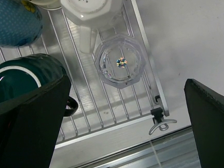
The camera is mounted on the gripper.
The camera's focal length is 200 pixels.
- Would you say the dish rack at (125, 104) is left or right of the gripper?
- left
- Along the tool's pointing axis, how far past the tip is the dish rack at (125, 104)? [cm] No need to be exact. Spell it out.
- eleven centimetres
